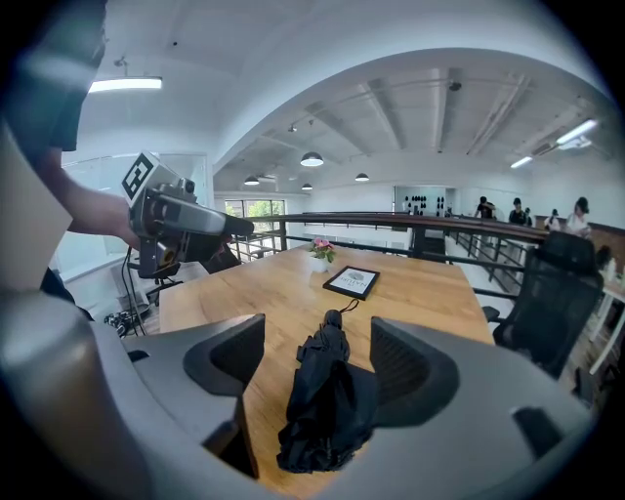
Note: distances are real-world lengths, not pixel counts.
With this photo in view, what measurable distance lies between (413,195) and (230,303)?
687.4cm

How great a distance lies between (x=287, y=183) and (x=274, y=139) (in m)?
2.500

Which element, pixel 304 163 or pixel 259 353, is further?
pixel 304 163

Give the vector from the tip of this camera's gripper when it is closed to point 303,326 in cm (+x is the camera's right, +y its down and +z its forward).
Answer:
(-2.0, 13.7, 22.0)

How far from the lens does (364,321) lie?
0.333 meters

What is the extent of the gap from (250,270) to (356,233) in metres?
5.582

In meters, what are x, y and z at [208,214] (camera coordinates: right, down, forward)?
(-0.108, -0.033, 0.130)

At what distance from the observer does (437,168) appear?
3.872 m

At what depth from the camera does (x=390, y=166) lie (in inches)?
188.38

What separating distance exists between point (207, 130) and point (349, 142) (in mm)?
3937

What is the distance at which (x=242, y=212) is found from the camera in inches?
221.25

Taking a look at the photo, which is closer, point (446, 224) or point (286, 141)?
point (446, 224)

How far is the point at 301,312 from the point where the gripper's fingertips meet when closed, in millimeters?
300

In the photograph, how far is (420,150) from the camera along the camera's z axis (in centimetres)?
397.6

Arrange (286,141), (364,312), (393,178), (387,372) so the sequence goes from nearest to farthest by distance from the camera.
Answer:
(387,372) → (364,312) → (286,141) → (393,178)

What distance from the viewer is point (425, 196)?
5.024 meters

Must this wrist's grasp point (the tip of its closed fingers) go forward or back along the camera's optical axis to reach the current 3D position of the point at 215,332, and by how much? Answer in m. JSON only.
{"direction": "back", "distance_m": 0.053}

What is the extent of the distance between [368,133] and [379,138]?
1.524ft

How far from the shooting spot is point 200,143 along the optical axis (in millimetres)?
2099

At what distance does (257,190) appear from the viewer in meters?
5.766

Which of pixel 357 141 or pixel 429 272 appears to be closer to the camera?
pixel 429 272

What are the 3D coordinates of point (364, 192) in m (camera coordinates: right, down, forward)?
(2.065, -2.229, 5.735)

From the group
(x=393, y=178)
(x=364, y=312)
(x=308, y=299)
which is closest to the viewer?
(x=364, y=312)

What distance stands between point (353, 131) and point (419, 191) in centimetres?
364.0

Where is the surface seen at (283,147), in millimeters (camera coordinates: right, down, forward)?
(-1024, -3278, 4318)

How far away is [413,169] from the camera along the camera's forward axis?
4380mm

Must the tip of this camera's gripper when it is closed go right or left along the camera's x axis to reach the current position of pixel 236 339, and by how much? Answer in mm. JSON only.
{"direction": "left", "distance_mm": 30}
